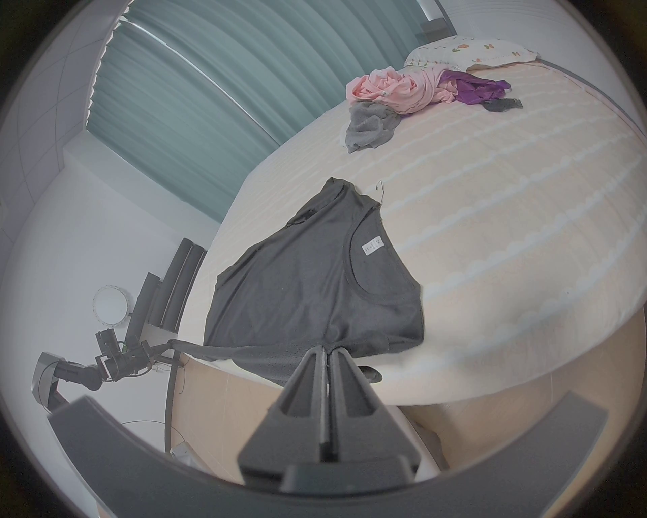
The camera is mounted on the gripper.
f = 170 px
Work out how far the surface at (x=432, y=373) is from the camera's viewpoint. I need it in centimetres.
14.4
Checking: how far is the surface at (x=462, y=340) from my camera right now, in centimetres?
14.0
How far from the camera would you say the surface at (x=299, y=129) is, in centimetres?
135.3
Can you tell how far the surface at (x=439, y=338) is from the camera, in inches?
6.1
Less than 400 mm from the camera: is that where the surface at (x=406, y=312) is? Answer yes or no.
yes
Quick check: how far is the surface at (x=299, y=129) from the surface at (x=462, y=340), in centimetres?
178.2
